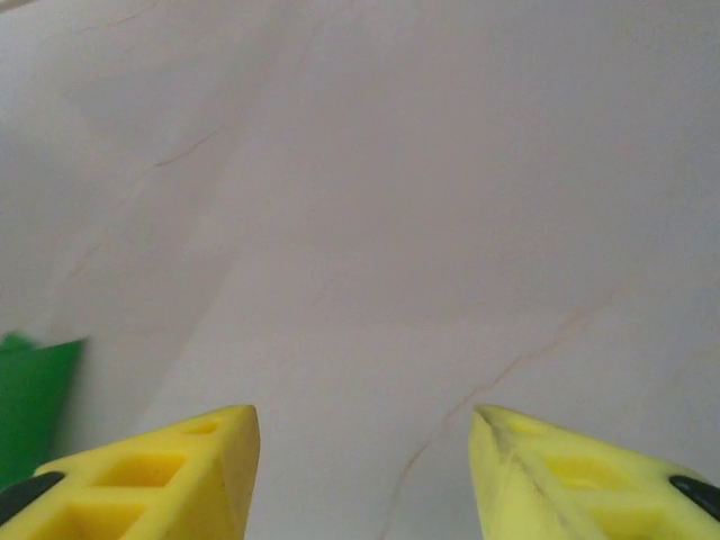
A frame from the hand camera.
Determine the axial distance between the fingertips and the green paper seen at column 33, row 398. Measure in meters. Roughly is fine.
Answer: 0.12 m
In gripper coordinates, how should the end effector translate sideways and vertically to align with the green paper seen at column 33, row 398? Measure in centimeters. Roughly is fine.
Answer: 19 cm left; 11 cm down
